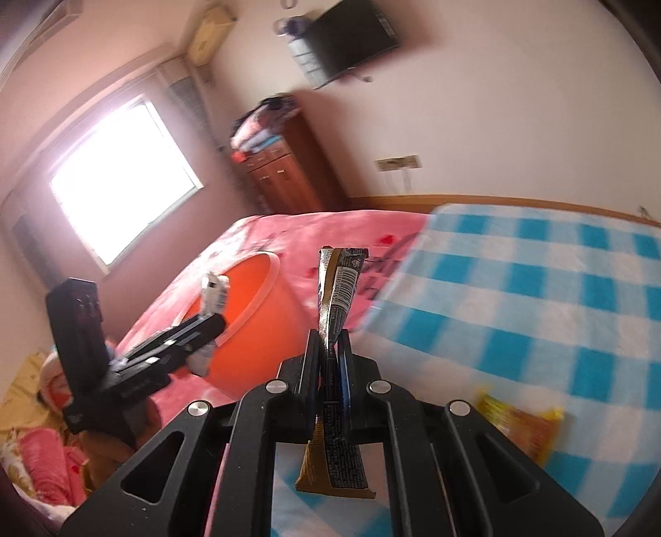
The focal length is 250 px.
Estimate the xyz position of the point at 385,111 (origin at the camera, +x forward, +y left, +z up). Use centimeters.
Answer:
(135.3, -33.1, 102.1)

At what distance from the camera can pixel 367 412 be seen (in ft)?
0.238

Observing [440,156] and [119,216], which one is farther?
[119,216]

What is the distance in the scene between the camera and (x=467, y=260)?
1.122 feet

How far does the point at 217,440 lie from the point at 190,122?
3.037 m

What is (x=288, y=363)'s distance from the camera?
9.7 centimetres

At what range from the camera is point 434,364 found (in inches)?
10.16

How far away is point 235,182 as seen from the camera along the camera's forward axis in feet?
8.525

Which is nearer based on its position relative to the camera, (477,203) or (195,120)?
(477,203)

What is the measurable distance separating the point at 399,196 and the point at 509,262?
166.6 centimetres

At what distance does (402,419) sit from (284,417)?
1.44 inches

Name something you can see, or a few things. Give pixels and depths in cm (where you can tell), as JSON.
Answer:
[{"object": "bright window", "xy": [123, 177]}, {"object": "bin", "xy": [256, 330], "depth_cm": 26.7}, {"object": "white bag", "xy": [215, 293], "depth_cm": 19.1}, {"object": "thin dark-and-gold sachet", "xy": [337, 305], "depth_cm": 12.4}, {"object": "orange-yellow packet", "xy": [516, 421], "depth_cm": 14.4}]

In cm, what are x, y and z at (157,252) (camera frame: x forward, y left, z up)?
(219.8, 183.5, 21.5)

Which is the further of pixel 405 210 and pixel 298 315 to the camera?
pixel 405 210

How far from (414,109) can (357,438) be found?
159.9 cm

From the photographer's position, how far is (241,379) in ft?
0.902

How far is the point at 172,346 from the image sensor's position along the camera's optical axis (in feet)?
0.495

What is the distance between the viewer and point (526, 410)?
0.532 feet
